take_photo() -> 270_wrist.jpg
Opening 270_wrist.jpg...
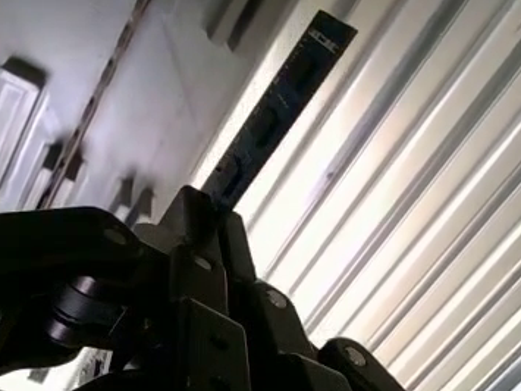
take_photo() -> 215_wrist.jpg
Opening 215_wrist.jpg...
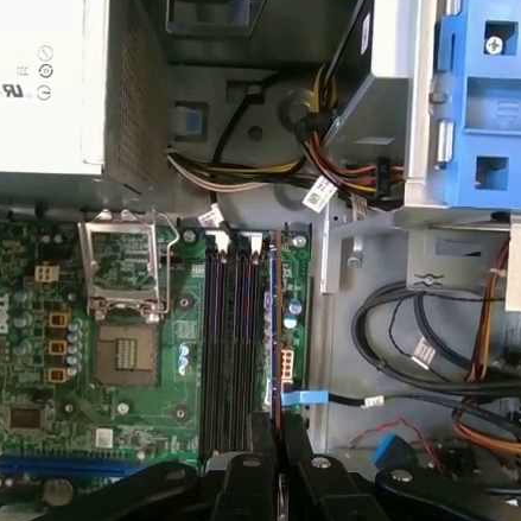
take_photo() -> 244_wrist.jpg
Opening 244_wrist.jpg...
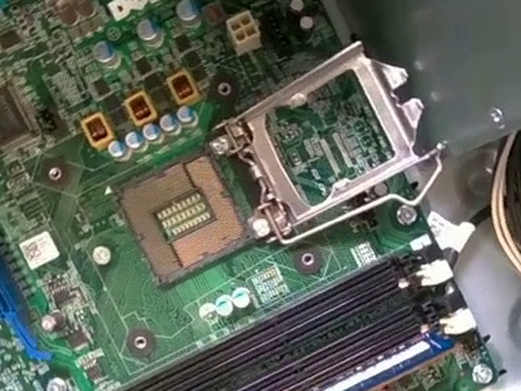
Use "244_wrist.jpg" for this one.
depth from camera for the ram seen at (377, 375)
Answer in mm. 186
